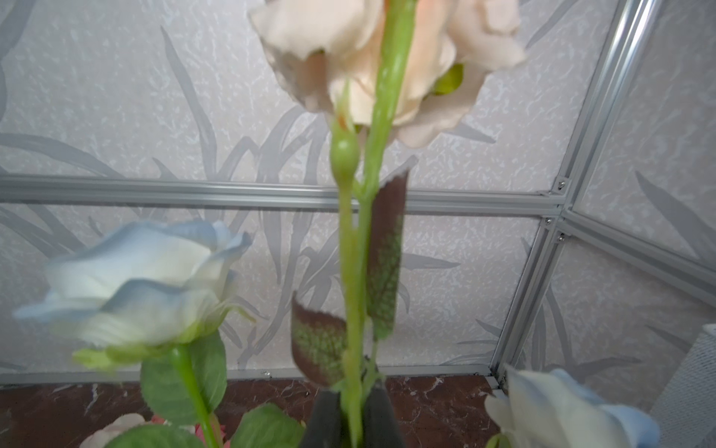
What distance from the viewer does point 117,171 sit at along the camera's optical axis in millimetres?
408

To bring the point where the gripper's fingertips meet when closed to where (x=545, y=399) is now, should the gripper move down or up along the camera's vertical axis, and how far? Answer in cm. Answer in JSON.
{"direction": "down", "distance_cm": 2.3}

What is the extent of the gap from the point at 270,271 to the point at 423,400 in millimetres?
397

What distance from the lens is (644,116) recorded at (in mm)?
352

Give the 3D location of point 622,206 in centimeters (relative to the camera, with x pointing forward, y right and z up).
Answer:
(37.6, 41.0, 2.7)

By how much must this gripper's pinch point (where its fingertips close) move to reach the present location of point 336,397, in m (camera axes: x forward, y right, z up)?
(-0.021, -0.003, 0.004)

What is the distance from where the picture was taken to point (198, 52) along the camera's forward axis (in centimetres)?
35.4

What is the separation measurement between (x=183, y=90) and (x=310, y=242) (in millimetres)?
296

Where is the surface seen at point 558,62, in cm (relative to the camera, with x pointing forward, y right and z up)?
(38.3, 31.9, 23.3)

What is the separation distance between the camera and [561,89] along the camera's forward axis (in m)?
0.397

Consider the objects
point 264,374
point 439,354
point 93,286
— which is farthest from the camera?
point 439,354

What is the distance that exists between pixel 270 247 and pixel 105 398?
42.9cm

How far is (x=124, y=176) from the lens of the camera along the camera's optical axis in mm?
411

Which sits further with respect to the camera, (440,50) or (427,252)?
(427,252)

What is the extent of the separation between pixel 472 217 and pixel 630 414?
39.7cm

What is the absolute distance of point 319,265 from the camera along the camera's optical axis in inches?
19.60

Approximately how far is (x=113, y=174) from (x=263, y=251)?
26.3cm

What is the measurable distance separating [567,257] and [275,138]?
1.811ft

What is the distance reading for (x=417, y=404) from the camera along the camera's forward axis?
509mm

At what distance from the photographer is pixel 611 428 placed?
0.103 metres

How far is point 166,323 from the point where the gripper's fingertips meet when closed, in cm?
7.2

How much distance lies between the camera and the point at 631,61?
0.360m

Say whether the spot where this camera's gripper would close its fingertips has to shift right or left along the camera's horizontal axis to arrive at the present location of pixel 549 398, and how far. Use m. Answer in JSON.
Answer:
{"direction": "right", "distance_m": 0.092}

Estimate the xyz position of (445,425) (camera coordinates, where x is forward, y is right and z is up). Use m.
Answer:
(0.476, 0.184, -0.354)

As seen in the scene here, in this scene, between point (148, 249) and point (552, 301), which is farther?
point (552, 301)

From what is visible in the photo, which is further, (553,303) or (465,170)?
(553,303)

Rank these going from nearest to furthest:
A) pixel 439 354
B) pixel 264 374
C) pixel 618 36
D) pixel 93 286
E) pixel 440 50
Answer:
pixel 440 50
pixel 93 286
pixel 618 36
pixel 264 374
pixel 439 354
